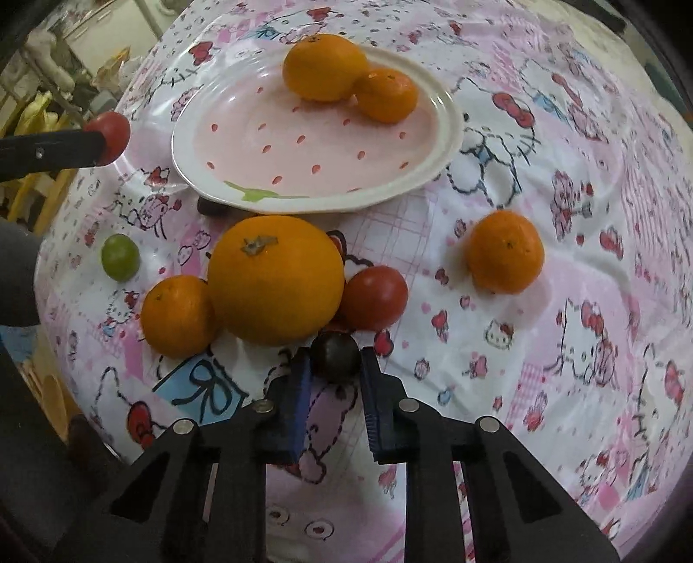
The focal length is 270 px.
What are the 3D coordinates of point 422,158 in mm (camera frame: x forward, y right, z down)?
(137, 50, -75)

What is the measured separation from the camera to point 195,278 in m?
0.120

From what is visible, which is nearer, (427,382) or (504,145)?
(427,382)

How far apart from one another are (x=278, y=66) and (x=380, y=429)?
262 mm

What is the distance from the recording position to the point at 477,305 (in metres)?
0.128

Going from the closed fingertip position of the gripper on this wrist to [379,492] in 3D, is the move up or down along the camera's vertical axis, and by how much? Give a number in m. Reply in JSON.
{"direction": "down", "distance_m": 0.055}

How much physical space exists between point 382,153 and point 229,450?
17.3 centimetres

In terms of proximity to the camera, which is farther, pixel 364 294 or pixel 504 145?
pixel 504 145

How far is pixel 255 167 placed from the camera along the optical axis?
6.12 inches

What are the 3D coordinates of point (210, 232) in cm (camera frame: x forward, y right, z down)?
(14.8, -7.7, -3.4)

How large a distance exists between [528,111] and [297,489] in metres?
0.309

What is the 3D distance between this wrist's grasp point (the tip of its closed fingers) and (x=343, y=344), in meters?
0.021

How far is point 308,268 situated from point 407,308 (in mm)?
59

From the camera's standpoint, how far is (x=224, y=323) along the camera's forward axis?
0.350 ft

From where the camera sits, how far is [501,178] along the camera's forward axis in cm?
13.7

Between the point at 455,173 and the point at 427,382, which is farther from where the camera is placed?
the point at 455,173

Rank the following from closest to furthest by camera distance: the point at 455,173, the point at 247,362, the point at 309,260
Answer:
1. the point at 309,260
2. the point at 247,362
3. the point at 455,173

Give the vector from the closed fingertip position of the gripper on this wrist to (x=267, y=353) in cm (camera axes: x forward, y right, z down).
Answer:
(-0.3, -3.5, -0.4)

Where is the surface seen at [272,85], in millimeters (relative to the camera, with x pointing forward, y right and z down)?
(175, -54, -172)

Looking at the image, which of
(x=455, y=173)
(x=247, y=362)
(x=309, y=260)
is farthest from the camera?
(x=455, y=173)

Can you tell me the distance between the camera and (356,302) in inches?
4.60

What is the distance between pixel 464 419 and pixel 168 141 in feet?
0.913

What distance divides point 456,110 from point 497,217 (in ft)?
0.288

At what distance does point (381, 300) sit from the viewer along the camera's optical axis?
0.376 feet

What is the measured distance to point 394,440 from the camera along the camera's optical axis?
2.57 inches

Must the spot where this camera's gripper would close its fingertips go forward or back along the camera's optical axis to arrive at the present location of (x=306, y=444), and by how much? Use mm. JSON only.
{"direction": "back", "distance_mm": 23}

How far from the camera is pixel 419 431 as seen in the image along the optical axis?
6.4 cm
